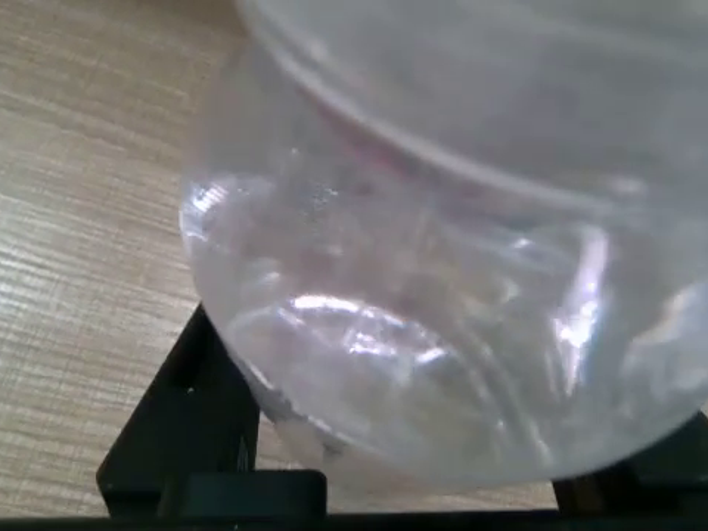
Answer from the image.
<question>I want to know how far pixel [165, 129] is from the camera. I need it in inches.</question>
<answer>8.3 inches.</answer>
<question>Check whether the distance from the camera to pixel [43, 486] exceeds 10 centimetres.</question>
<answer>Yes.</answer>
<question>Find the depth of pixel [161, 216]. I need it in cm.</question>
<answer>20.0 centimetres.</answer>
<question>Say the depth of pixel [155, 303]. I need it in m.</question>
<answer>0.189 metres.</answer>
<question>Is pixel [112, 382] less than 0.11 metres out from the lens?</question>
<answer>No.</answer>
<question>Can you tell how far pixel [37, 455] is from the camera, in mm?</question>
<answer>164 millimetres.</answer>
